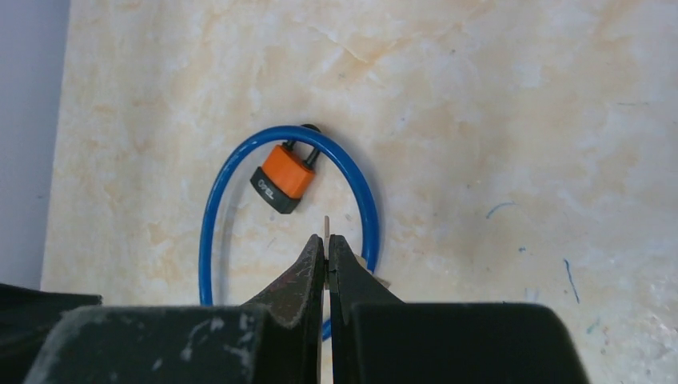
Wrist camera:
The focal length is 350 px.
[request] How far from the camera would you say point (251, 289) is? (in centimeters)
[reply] It's 32.6 centimeters away.
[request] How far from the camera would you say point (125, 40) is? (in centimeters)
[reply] It's 45.6 centimeters away.
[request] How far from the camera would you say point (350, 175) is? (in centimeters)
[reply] It's 25.2 centimeters away.
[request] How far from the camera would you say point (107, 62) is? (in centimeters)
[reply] It's 48.2 centimeters away.
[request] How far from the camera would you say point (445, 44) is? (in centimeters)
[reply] It's 23.3 centimeters away.
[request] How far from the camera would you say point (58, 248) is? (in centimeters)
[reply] It's 56.1 centimeters away.
